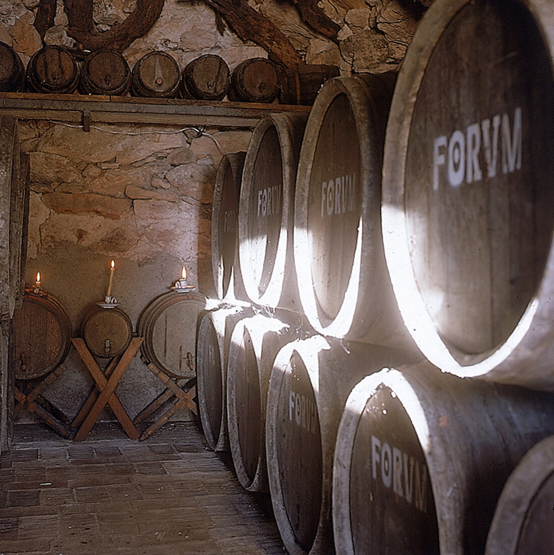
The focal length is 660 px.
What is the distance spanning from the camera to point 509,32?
1207mm

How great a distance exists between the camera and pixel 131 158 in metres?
5.08

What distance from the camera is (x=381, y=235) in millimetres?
1794

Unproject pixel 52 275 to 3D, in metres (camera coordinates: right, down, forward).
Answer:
(-1.70, -0.02, 5.00)

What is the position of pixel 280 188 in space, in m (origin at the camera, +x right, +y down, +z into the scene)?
(0.01, -0.40, 2.99)

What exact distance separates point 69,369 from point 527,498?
443cm

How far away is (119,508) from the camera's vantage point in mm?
3242

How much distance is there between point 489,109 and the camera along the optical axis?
1.26m

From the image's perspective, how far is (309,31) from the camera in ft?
17.0

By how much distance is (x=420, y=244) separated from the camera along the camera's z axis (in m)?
1.50

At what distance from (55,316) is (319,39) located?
9.53 feet

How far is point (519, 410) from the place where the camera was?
133 centimetres

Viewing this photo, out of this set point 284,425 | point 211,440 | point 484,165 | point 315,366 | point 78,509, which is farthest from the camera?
point 211,440

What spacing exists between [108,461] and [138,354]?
45.6 inches

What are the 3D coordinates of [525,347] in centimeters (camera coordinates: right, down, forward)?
(38, 11, 103)

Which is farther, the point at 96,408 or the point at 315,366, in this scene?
the point at 96,408

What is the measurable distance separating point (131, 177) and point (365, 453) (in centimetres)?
381

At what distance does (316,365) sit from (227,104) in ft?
10.3

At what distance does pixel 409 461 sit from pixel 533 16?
97cm

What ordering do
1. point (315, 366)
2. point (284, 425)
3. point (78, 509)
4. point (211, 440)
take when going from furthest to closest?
point (211, 440) > point (78, 509) > point (284, 425) > point (315, 366)

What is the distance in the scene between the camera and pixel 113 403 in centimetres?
479

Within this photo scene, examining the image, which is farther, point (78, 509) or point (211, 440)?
point (211, 440)

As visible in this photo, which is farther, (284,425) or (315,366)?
(284,425)
